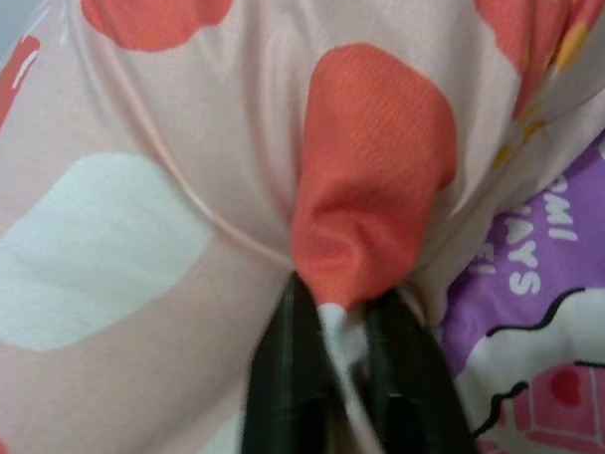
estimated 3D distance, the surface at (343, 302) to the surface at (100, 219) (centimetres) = 6.2
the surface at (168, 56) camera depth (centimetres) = 9.6
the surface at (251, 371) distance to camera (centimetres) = 7.3
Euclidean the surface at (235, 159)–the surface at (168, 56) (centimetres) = 3.1
